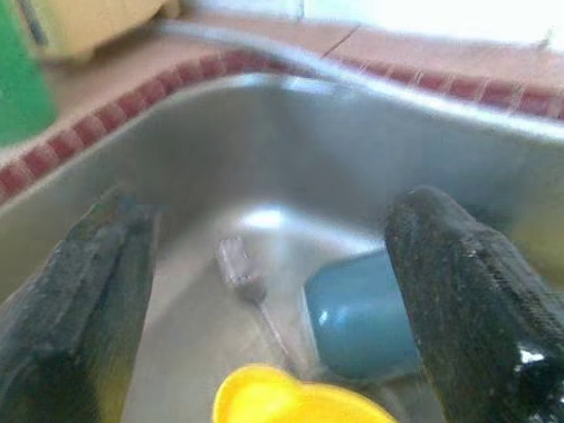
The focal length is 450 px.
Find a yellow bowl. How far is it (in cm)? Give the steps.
Location: (267, 412)
Opposite edges: (214, 409), (383, 409)
Apparent size = 383 - 214 = 169 px
Physical size ≈ 8.6 cm
Depth = focal length · physical size / apparent size = 450 · 8.6 / 169 = 22.9 cm
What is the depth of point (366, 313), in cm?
24.8
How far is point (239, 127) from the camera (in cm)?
34.9
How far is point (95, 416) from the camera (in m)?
0.06
